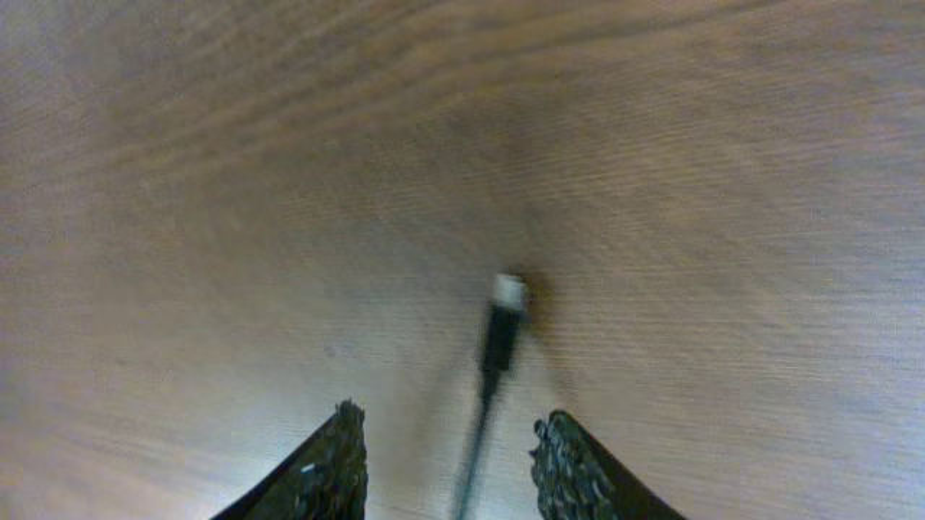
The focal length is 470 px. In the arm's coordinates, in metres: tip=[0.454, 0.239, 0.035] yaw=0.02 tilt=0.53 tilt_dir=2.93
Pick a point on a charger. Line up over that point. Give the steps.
Charger: pixel (499, 344)
Spot straight below the gripper: (539, 340)
Offset right in the image ≈ -0.007 m
Offset up in the image ≈ 0.002 m
Image right, in the arm's axes = (cos(yaw), sin(yaw)) = (cos(0.02), sin(0.02)) = (1.000, 0.020)
Image up, in the arm's axes = (-sin(yaw), cos(yaw)) = (-0.020, 1.000)
Move = offset right × image right + offset up × image up = -0.007 × (1.000, 0.020) + 0.002 × (-0.020, 1.000) = (-0.007, 0.002) m
Target = tip + move = (0.454, 0.239) + (-0.007, 0.002) = (0.447, 0.241) m
Distance to move = √((-0.007)² + 0.002²) = 0.007 m
Lined up before moving (within 0.02 m)? 0.007 < 0.02, so yes
